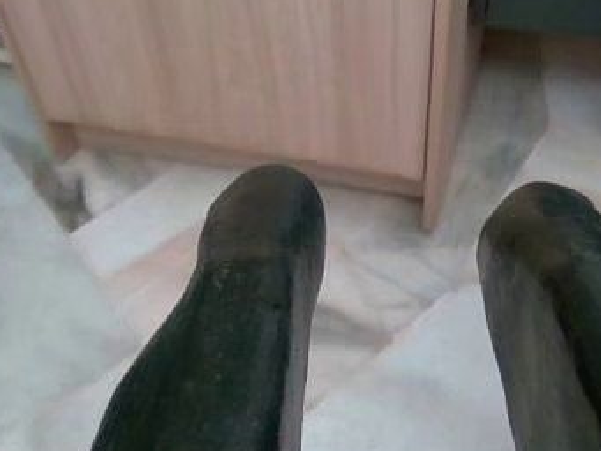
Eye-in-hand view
Camera-wise, the spot at pixel column 473, row 184 or the spot at pixel column 307, row 55, which is closer? Answer: The spot at pixel column 307, row 55
Camera-wise, the spot at pixel column 360, row 388 or the spot at pixel column 504, row 171, which is closer? Answer: The spot at pixel column 360, row 388
what is distance of the spot at pixel column 219, row 96 to the camera Answer: About 89.2 cm
What's the length of the vector from the spot at pixel column 37, row 323 to the spot at pixel column 219, row 96? Answer: About 35.3 cm
Is the spot at pixel column 549, row 20 out past 50 cm from the camera? Answer: Yes
What's the depth of the spot at pixel column 37, row 323 in this frame? Answer: About 89.0 cm
Roughly how far is the spot at pixel column 504, row 171 from the spot at pixel column 549, row 20 in the actual scene? Answer: About 24.5 cm
